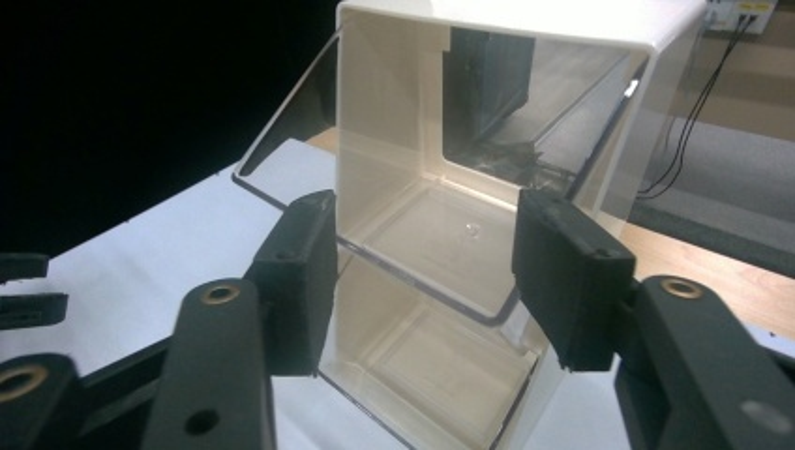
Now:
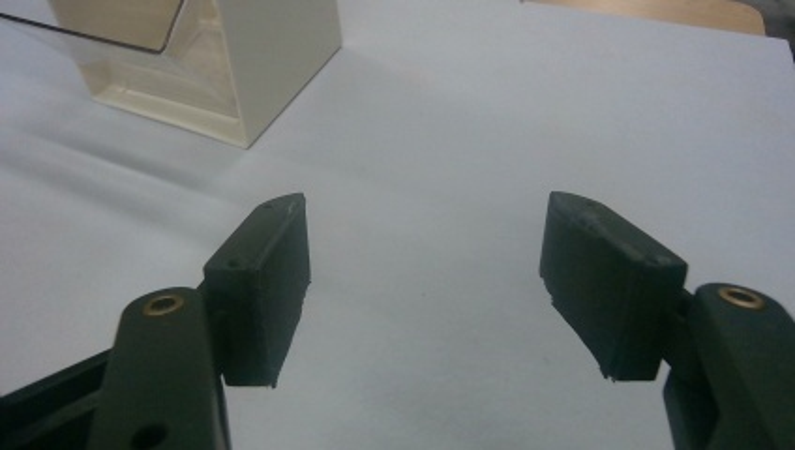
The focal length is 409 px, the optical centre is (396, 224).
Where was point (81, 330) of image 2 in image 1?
out of view
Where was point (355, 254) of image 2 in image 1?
out of view
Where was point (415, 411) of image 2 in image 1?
out of view
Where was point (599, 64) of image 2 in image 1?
out of view
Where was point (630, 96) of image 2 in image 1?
out of view
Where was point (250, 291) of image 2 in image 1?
on the gripper
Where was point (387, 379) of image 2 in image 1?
out of view
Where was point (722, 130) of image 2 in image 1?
out of view
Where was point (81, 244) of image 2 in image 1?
out of view
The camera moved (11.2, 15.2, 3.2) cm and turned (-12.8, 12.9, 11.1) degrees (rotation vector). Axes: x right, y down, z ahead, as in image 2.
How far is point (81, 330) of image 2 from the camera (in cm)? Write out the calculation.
In image 1: out of view, so can't triangulate
Depth by eye ≈ 18.6 cm
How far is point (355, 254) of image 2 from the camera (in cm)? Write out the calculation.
In image 1: out of view, so can't triangulate
Depth by eye ≈ 20.7 cm
